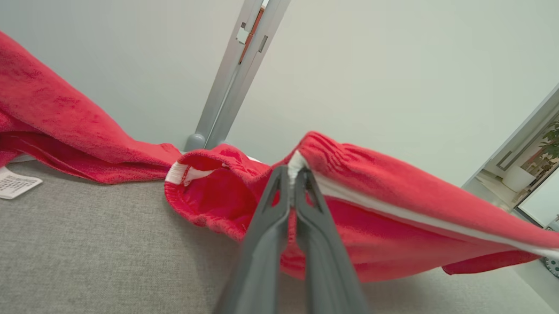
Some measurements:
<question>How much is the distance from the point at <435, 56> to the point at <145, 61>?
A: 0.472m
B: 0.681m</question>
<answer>B: 0.681m</answer>
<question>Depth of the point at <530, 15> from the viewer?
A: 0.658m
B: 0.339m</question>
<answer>A: 0.658m</answer>
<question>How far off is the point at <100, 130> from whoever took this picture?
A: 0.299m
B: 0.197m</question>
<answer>B: 0.197m</answer>
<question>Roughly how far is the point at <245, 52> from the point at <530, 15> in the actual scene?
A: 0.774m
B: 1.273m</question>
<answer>A: 0.774m</answer>
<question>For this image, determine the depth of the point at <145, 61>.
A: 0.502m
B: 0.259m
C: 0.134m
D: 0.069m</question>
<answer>A: 0.502m</answer>
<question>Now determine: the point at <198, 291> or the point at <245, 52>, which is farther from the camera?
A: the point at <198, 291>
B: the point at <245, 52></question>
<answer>B: the point at <245, 52></answer>
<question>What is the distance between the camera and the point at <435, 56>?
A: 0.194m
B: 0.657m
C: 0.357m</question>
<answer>B: 0.657m</answer>
